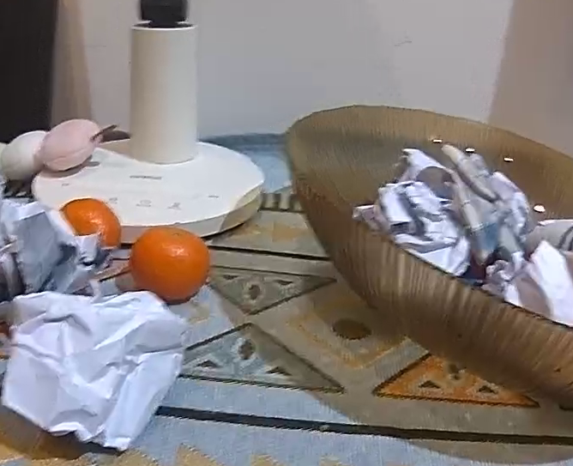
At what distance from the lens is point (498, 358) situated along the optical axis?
0.593 feet

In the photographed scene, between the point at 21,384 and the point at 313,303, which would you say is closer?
the point at 21,384

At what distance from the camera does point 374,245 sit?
0.19 metres

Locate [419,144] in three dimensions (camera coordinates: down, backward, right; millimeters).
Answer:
(-66, -370, 96)

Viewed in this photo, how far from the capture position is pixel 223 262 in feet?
0.96

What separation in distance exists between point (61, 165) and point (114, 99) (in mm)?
115

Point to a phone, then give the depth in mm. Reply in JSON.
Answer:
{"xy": [13, 61], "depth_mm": 377}

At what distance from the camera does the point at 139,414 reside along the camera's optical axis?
6.67 inches

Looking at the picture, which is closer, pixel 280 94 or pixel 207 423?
pixel 207 423

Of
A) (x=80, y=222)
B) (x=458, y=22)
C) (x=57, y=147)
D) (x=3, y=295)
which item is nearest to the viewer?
(x=3, y=295)

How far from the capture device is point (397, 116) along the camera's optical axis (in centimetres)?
36.5

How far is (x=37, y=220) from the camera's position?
0.651 ft

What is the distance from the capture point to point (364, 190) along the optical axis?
34.1cm

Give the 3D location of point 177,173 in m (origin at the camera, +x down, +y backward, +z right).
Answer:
(-0.042, -0.358, -0.073)

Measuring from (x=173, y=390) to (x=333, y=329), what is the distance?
0.09m

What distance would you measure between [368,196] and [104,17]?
25.6cm

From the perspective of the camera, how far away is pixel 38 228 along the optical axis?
0.20 m

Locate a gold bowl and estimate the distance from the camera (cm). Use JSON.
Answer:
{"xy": [459, 314], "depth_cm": 17.5}

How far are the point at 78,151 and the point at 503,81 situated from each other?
1.154 ft
